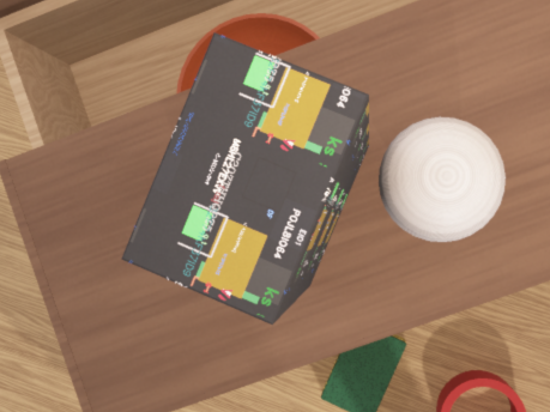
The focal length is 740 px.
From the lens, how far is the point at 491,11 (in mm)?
427

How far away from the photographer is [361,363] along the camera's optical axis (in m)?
0.839

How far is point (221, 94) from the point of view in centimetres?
26.9

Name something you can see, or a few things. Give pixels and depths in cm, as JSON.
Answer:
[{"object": "ball", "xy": [441, 179], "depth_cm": 36.3}, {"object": "sponge", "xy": [363, 376], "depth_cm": 83.9}, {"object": "box", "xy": [252, 180], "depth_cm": 26.7}]

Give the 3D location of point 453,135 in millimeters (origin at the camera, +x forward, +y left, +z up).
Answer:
(370, -89, 35)

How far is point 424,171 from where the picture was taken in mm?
366

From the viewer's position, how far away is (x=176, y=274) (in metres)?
0.269

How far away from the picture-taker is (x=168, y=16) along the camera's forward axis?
1.896 feet

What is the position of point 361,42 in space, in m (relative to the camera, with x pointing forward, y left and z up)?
(0.436, -0.051, 0.096)

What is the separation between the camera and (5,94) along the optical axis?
0.934 m

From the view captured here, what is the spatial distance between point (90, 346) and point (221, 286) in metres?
0.215

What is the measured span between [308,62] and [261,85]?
17.9cm

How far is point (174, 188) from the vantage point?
10.64 inches
